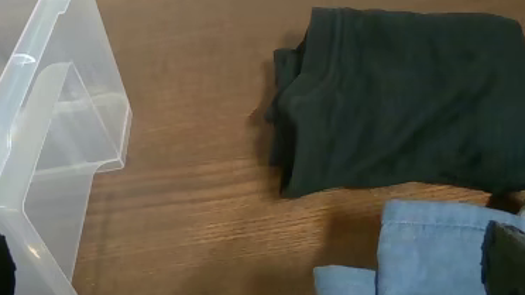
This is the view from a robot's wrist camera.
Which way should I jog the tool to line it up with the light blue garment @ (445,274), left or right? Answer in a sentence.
That's right.
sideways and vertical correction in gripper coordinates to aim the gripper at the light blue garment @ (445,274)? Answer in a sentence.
Go 8.5 cm to the right and 7.0 cm down.
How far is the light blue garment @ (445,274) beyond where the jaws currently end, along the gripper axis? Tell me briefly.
Still 6.2 cm.
